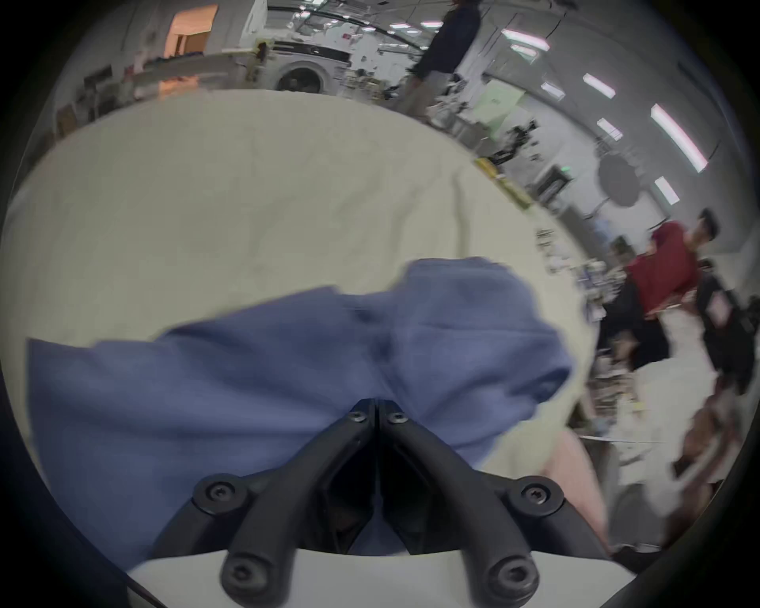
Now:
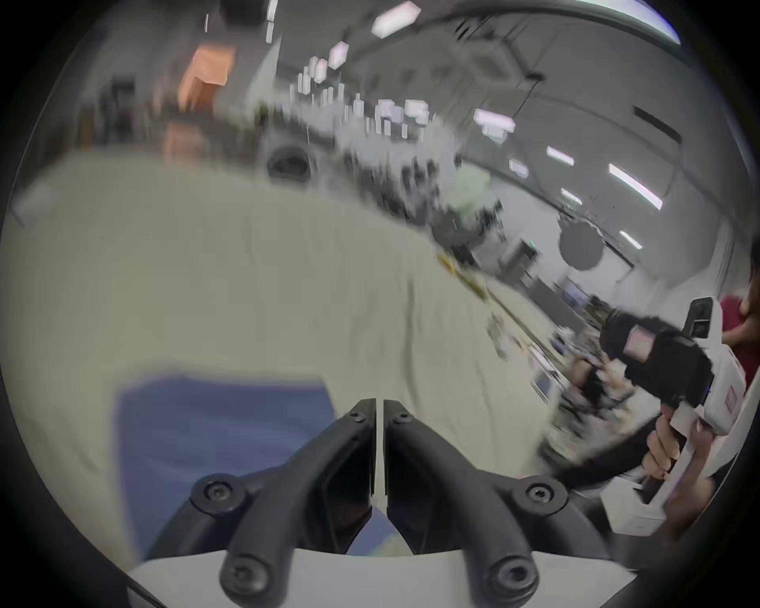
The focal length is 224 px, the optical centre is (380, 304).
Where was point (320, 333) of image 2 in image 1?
[349, 222]
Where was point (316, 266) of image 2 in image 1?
[337, 152]
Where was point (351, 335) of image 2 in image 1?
[391, 225]
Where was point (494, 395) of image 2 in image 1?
[554, 318]
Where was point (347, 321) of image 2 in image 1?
[384, 209]
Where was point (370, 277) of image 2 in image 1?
[406, 167]
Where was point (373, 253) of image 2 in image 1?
[405, 146]
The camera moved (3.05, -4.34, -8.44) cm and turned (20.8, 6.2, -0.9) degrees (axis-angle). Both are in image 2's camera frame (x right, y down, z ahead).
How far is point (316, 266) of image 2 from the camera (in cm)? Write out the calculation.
Match in image 1: (337, 152)
Lens distortion: too large to triangulate
Depth: about 43.5 cm
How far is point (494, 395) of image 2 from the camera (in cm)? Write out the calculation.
Match in image 1: (554, 318)
Lens distortion: too large to triangulate
Depth: about 39.7 cm
